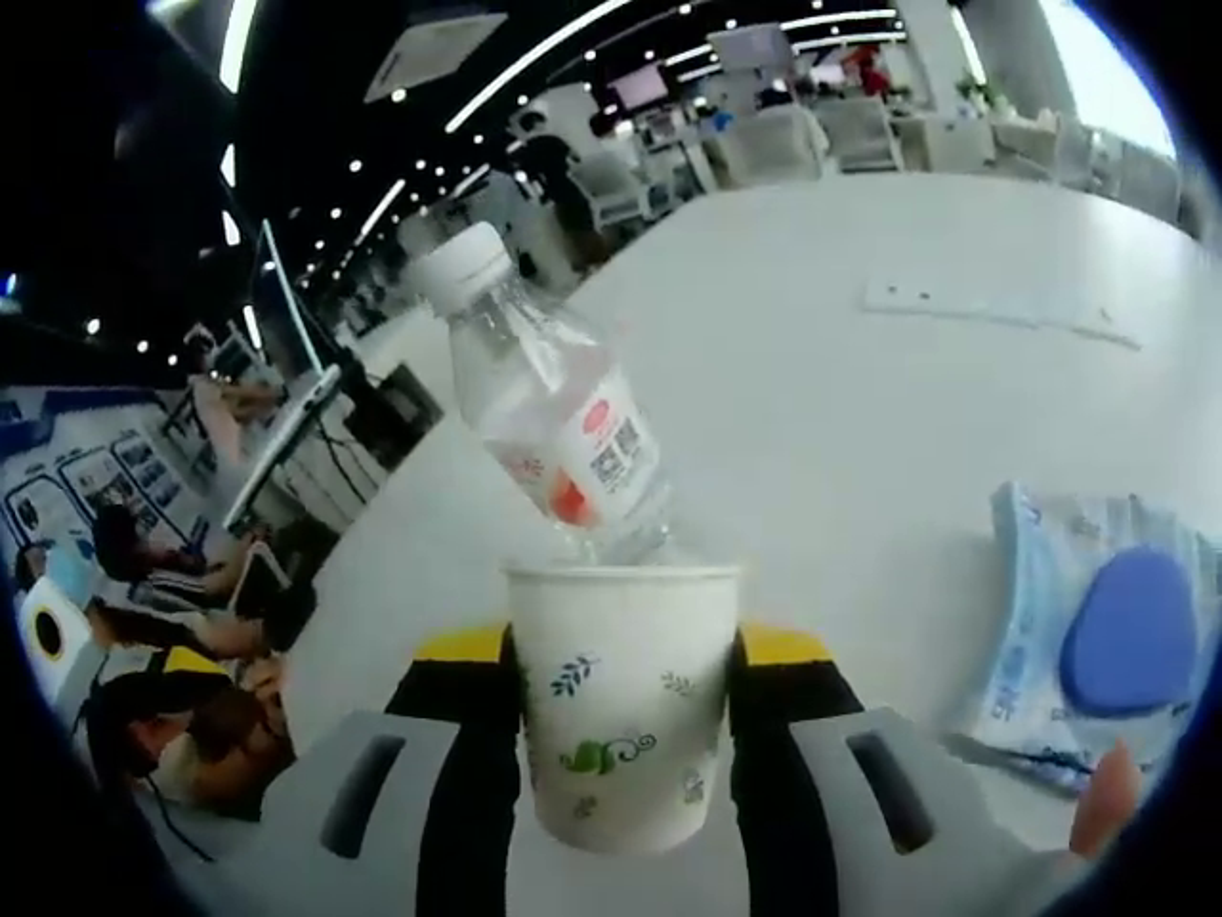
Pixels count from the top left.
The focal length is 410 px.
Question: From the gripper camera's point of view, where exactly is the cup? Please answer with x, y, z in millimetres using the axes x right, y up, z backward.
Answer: (0, -60, -77)

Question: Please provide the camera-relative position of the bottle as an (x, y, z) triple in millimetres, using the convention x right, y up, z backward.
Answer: (-21, 6, -132)

